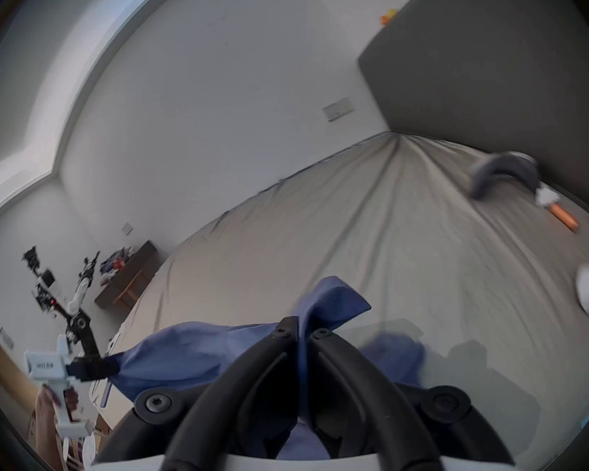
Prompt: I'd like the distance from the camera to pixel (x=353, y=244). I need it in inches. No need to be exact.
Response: 17in

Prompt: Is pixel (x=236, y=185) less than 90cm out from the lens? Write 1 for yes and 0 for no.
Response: 0

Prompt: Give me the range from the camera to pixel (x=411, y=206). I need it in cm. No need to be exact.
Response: 42cm

